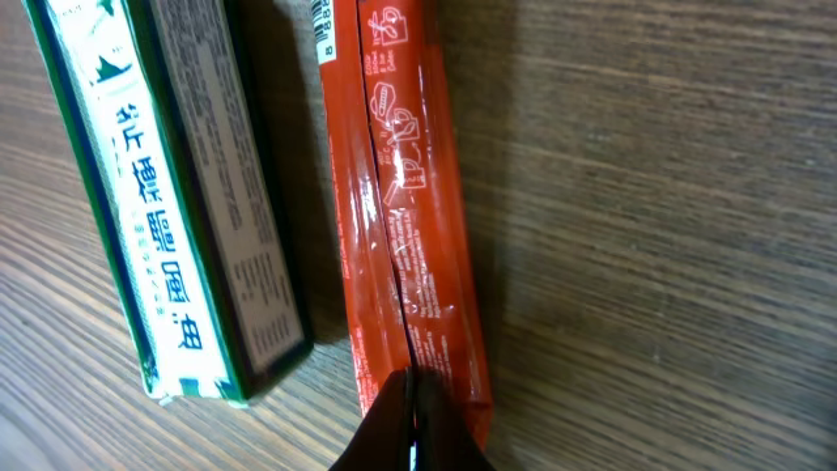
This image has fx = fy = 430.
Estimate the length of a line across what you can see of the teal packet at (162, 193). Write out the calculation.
Physical size ≈ 3.9 cm
Edge pixels: (94, 215), (269, 160)
Size in pixels = √((269 - 94)² + (215 - 160)²) = 183 px
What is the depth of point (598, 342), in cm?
8.0
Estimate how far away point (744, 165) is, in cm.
6.5
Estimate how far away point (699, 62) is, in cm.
6.4
